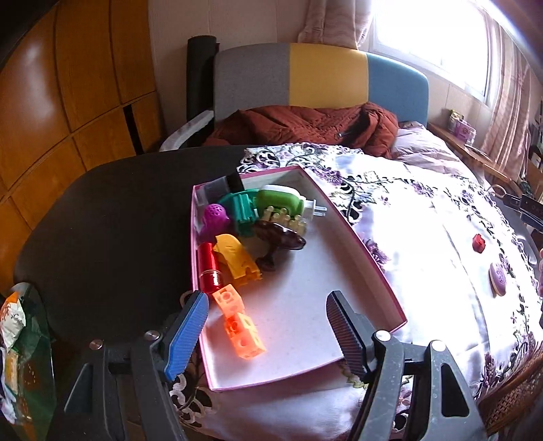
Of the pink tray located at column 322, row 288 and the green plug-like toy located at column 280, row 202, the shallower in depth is the pink tray.
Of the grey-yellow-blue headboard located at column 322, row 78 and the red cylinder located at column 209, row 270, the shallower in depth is the red cylinder.
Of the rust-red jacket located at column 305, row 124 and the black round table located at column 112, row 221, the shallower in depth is the black round table.
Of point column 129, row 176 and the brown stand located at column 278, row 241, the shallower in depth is the brown stand located at column 278, row 241.
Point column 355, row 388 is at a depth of 14.4 centimeters.
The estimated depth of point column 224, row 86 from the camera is 82.1 centimeters.
